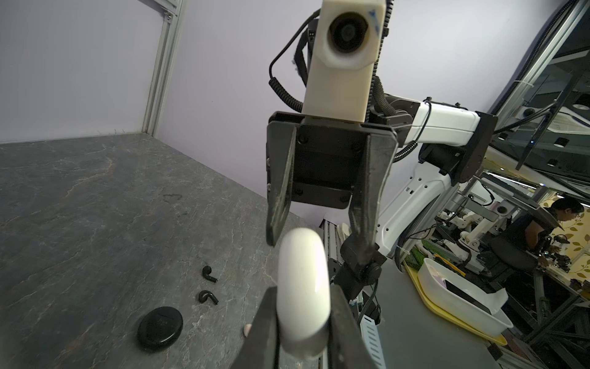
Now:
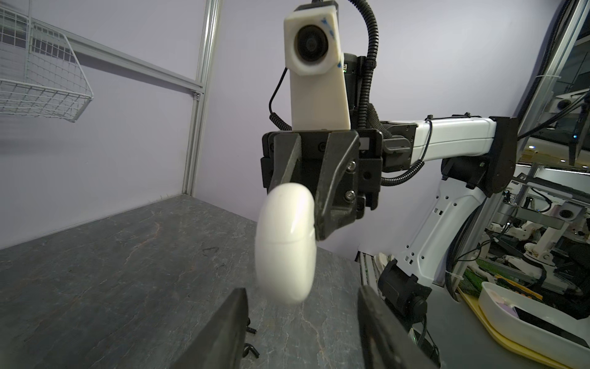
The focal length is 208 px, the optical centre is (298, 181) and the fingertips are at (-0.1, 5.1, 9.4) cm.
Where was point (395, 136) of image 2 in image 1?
[399, 112]
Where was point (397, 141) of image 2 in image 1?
[400, 117]
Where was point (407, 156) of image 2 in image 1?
[405, 134]
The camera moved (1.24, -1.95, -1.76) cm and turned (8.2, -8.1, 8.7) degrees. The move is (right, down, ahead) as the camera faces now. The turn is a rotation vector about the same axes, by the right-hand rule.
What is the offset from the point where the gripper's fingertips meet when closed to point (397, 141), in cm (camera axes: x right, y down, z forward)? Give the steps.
In image 1: (400, 117)
Lens distortion: small, but non-square pixels can throw off triangulation
Depth by eye ≈ 25.0 cm
Right of the camera ≈ 11.9 cm
Down from the camera ≈ -4.5 cm
From the fingertips = (right, down, depth) - fingertips = (11.9, -4.5, 25.0) - (-0.1, 5.1, 9.4) = (12.0, -9.6, 15.6) cm
Between the fingers? no
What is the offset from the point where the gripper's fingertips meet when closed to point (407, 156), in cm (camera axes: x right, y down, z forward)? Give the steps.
In image 1: (405, 134)
Lens distortion: small, but non-square pixels can throw off triangulation
Depth by eye ≈ 26.3 cm
Right of the camera ≈ 13.8 cm
Down from the camera ≈ -3.0 cm
From the fingertips = (right, down, depth) - fingertips = (13.8, -3.0, 26.3) - (-0.1, 5.1, 9.4) = (13.9, -8.1, 16.9) cm
Between the fingers? no
